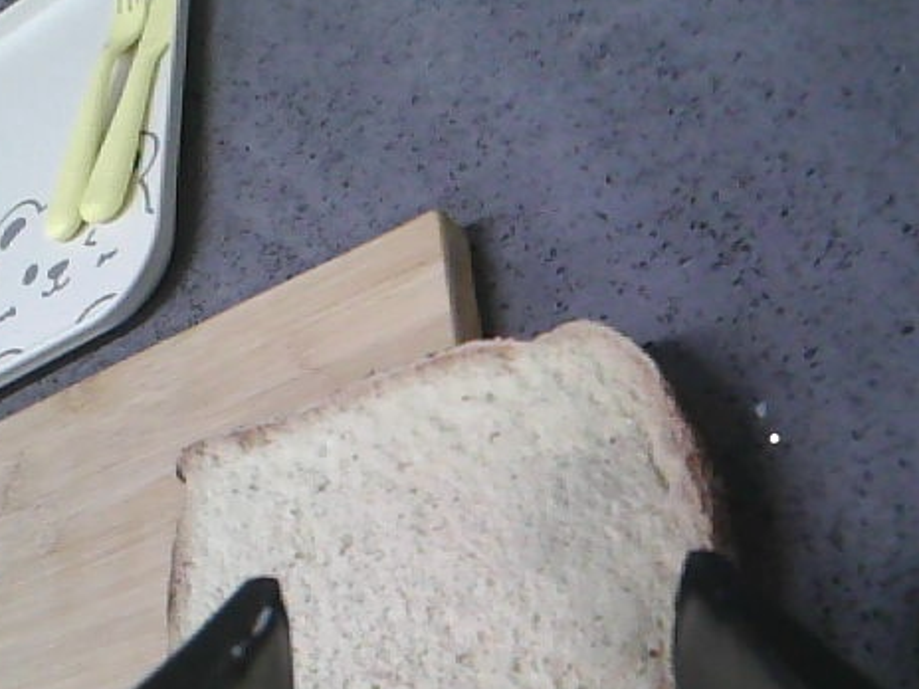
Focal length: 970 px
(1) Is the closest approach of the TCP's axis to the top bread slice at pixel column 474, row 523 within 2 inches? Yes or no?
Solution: Yes
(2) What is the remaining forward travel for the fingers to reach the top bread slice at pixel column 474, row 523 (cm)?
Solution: 8.6
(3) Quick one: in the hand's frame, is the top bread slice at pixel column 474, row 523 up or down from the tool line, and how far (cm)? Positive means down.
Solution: 3.3
